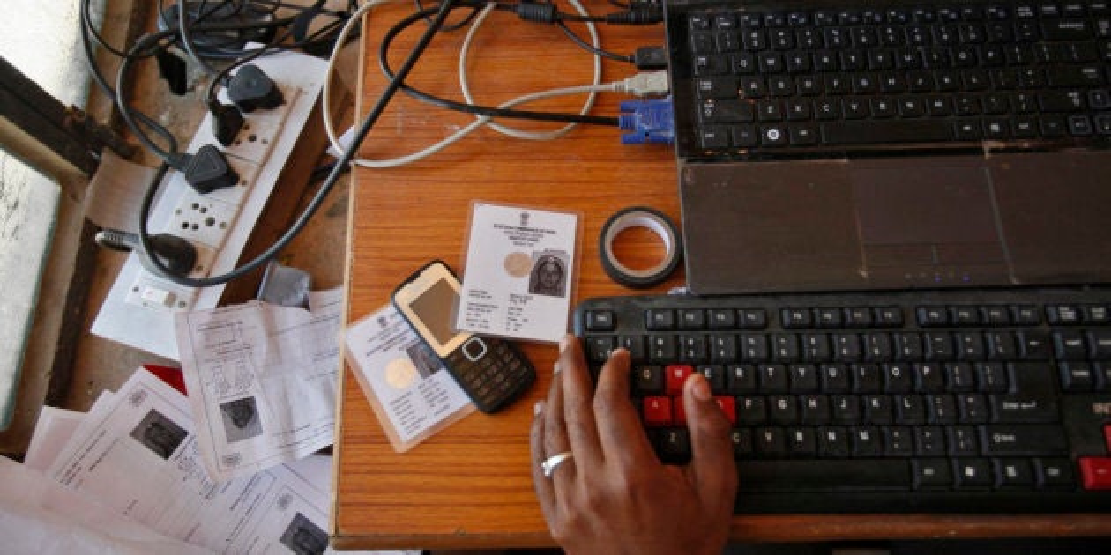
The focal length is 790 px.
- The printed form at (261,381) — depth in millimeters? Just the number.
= 640
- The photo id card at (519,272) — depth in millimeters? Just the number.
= 534
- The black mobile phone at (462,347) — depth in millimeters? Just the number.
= 518
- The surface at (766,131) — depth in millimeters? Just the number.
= 516
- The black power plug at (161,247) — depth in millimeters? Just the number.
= 631
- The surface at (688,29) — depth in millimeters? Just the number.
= 532
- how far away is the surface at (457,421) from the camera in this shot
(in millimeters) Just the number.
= 506
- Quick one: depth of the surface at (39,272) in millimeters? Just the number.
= 689
